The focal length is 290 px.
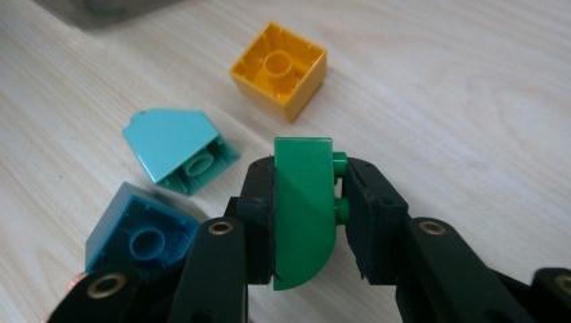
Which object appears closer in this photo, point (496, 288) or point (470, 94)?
point (496, 288)

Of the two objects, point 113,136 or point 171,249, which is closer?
point 171,249

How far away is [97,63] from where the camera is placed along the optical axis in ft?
0.561

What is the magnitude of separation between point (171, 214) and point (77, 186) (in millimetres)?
69

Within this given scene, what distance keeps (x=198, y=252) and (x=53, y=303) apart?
12.6cm

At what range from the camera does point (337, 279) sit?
0.401 feet

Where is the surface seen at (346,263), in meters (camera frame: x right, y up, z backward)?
(0.026, -0.043, -0.124)

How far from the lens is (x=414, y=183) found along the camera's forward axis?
0.129m

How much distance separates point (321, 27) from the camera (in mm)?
157

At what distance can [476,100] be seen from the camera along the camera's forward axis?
13.6 centimetres

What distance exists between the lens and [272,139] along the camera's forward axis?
14.3 cm

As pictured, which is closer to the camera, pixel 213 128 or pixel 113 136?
pixel 213 128

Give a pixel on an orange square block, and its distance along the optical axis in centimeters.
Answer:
[279, 69], 13.5 centimeters

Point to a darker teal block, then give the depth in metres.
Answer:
[138,233], 0.116 metres

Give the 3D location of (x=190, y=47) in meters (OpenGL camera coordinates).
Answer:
(-0.053, 0.064, -0.165)

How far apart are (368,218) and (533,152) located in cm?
10.4

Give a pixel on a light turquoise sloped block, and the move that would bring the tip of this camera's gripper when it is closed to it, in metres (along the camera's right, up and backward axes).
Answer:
(179,150), offset (-0.050, 0.011, -0.001)

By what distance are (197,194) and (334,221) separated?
7.7 cm

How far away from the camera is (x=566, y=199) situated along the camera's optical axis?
12.0cm

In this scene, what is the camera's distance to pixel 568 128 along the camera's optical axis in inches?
5.01
